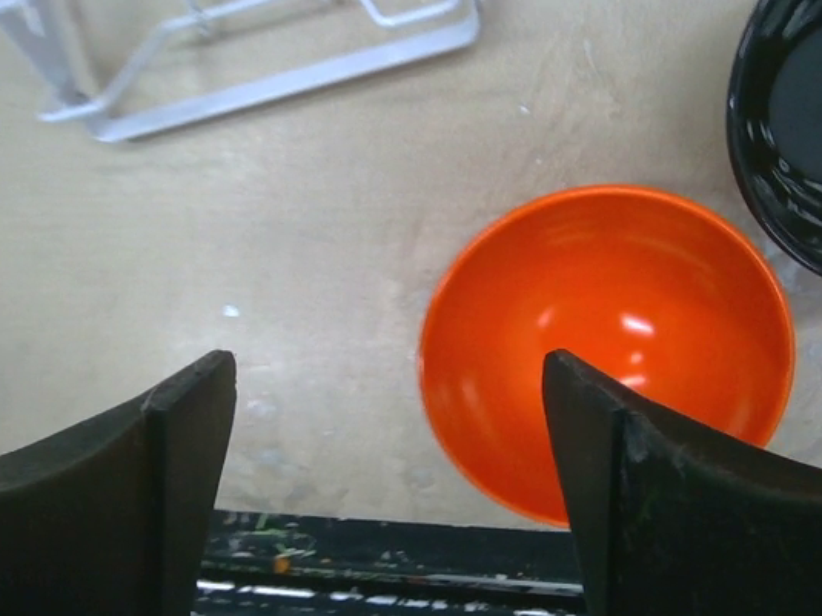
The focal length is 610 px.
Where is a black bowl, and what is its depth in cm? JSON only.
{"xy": [813, 92], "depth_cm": 19.6}
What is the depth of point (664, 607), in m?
0.085
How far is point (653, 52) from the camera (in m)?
0.213
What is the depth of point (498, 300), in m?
0.206
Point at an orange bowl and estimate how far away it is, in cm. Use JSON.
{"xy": [607, 346], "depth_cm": 21.8}
